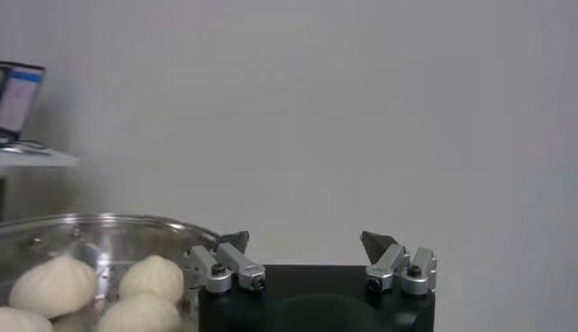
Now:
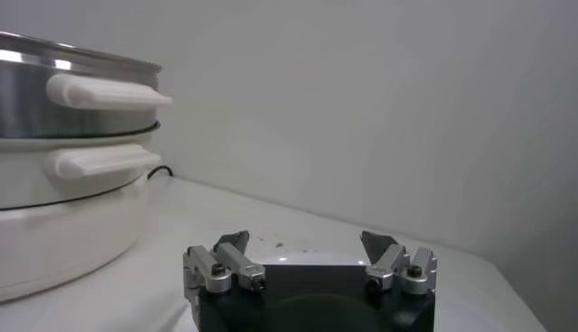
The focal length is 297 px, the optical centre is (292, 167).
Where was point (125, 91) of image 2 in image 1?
out of view
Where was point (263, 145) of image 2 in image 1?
hidden
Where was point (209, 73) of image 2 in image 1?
[300, 220]
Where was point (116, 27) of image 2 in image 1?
[218, 165]
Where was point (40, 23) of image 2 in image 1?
[161, 155]
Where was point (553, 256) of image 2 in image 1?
out of view
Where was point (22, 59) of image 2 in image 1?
out of view
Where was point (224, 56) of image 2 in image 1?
[317, 206]
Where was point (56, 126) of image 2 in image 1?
out of view
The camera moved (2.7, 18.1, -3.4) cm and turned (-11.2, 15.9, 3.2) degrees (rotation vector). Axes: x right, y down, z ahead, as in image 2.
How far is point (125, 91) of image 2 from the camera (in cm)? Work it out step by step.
Match in image 1: out of view, so can't triangulate
Depth by eye ~ 25.0 cm
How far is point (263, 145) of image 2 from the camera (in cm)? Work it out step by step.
Match in image 1: hidden, so can't triangulate
Depth by eye ~ 57.9 cm
